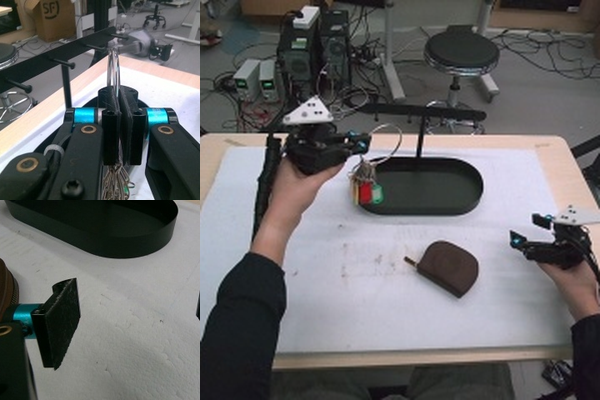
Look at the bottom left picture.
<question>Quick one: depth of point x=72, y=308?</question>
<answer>approximately 10.5 cm</answer>
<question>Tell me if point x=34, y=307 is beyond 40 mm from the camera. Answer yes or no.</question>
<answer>yes</answer>
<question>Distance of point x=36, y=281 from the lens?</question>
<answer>approximately 20.4 cm</answer>
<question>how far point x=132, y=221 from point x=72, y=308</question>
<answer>approximately 22.0 cm</answer>
